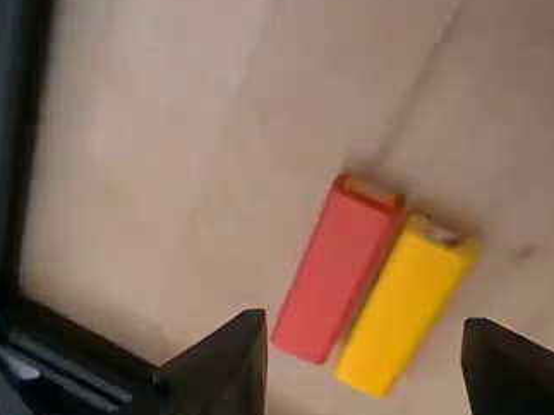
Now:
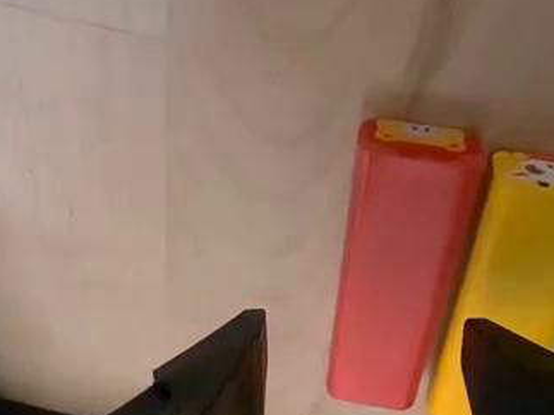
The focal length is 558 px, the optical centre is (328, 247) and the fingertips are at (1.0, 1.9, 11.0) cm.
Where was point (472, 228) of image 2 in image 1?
[385, 256]
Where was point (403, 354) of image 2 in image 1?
[327, 326]
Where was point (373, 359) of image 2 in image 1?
[306, 325]
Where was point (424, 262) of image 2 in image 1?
[352, 270]
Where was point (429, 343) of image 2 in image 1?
[345, 323]
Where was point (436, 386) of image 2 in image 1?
[342, 354]
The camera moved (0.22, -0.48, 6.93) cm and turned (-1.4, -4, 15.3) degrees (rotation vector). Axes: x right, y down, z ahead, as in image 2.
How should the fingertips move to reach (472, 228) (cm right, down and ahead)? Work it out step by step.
In image 1: (385, 256)
Lens distortion: small
Without the rotation = (385, 256) rotated by (1.4, 4, -15.3) degrees = (423, 222)
Shift in x = 423 - 472 = -49 px
Pixels from centre = 423 - 328 = 95 px
Depth = (focal length * move right - pixels from centre * move ahead) / shift = (558 * 0.22 - 95 * 6.93) / (-49) = (122.76 - 658.35) / (-49) = -535.59 / (-49) = 10.9 cm
Right of the camera = (x - centre x) * depth / focal length = (472 - 328) * 10.9 / 558 = 2.8 cm
Down from the camera = (y - centre y) * depth / focal length = (228 - 247) * 10.9 / 558 = -0.4 cm
From the fingertips = (right, down, depth) - fingertips = (2.8, -0.4, 10.9) - (1.0, 1.9, 11.0) = (1.8, -2.3, -0.1) cm
Would closing now pinch that exact spot? no
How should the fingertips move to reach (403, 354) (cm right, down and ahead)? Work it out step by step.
In image 1: (327, 326)
Lens distortion: small
Without the rotation = (327, 326) rotated by (1.4, 4, -15.3) degrees = (385, 305)
Shift in y = 305 - 354 = -49 px
Pixels from centre = 305 - 247 = 58 px
Depth = (focal length * move down - pixels from centre * move ahead) / shift = (558 * (-0.48) - 58 * 6.93) / (-49) = (-267.84 - 401.94) / (-49) = -669.78 / (-49) = 13.7 cm
Right of the camera = (x - centre x) * depth / focal length = (403 - 328) * 13.7 / 558 = 1.8 cm
Down from the camera = (y - centre y) * depth / focal length = (354 - 247) * 13.7 / 558 = 2.6 cm
From the fingertips = (right, down, depth) - fingertips = (1.8, 2.6, 13.7) - (1.0, 1.9, 11.0) = (0.8, 0.7, 2.7) cm
Would closing now pinch that exact spot? no
